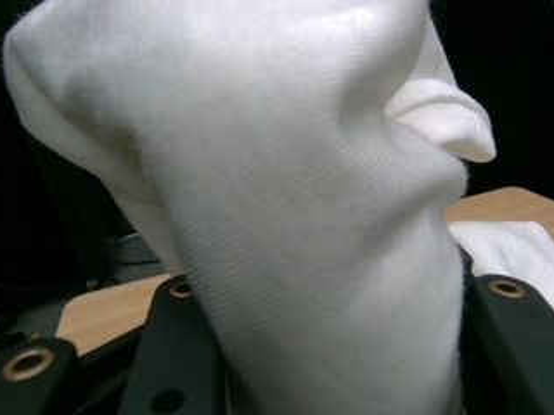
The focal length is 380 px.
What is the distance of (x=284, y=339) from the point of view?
0.204ft

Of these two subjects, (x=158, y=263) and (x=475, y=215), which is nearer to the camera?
(x=475, y=215)

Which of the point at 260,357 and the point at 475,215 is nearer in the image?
the point at 260,357

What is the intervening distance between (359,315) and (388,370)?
0.012 m

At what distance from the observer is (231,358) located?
0.067 meters

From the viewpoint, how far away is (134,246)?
183.8 centimetres

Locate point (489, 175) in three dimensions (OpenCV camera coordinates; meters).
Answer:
(0.798, -0.120, 1.386)

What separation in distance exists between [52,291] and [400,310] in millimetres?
1587

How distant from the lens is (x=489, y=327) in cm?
6.6

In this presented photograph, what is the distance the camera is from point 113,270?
1570mm

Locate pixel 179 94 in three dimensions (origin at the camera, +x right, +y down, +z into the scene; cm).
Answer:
(-1.4, -1.7, 5.6)

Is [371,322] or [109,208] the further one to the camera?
[109,208]

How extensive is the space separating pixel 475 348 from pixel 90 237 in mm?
1502

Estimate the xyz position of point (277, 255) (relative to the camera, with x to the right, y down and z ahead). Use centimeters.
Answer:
(0.0, 0.7, 5.8)

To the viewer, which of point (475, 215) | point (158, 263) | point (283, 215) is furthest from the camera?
point (158, 263)

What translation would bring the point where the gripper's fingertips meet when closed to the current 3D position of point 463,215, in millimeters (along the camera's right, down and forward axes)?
(307, 6, 522)

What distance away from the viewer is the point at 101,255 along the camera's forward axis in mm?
1443

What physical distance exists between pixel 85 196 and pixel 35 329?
495mm

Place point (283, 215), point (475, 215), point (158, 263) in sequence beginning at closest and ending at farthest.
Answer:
point (283, 215)
point (475, 215)
point (158, 263)

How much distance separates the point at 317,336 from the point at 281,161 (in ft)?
0.095

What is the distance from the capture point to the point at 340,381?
63 mm

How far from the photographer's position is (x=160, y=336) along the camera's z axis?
0.065 metres

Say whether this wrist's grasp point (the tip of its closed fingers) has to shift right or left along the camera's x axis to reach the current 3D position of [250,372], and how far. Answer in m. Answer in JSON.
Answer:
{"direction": "left", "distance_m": 0.018}

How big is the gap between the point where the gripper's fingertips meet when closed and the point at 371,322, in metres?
0.055

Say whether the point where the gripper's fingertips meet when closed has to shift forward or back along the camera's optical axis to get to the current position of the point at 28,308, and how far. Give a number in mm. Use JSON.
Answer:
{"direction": "forward", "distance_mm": 1255}

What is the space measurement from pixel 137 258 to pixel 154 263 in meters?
0.106

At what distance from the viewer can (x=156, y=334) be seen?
2.58 inches
